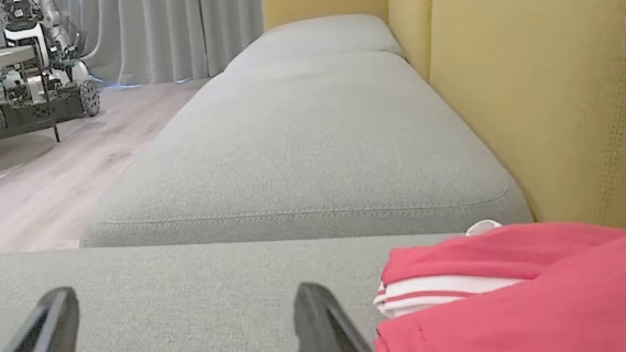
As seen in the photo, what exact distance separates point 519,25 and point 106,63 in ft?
11.053

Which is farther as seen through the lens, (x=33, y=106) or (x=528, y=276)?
(x=33, y=106)

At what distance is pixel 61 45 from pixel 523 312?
116.73 inches

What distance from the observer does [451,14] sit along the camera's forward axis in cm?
129.5

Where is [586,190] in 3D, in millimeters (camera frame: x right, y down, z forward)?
(269, 17, 629)

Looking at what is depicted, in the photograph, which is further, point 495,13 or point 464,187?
point 495,13

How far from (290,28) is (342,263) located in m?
2.039

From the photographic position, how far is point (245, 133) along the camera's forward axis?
871 mm

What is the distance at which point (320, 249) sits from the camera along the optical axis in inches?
18.49

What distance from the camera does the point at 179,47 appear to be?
141.72 inches

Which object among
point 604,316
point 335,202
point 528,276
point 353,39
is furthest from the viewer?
point 353,39

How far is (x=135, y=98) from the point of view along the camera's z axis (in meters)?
3.173

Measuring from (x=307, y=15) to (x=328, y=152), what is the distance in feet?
6.688

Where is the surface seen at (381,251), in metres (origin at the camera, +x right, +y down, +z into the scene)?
(0.052, 0.061, 0.457)

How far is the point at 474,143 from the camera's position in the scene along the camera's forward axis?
2.715ft

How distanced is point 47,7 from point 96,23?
895mm

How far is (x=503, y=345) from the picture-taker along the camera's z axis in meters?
0.249

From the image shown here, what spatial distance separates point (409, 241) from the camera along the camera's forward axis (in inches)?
18.69

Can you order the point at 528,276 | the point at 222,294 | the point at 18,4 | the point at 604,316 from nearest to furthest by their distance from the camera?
the point at 604,316, the point at 528,276, the point at 222,294, the point at 18,4

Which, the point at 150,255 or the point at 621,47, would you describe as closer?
the point at 150,255

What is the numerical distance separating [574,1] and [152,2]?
10.893 feet

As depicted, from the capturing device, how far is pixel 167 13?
3.550 metres

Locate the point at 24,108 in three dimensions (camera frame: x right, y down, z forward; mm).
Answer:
(-1487, -366, 2639)
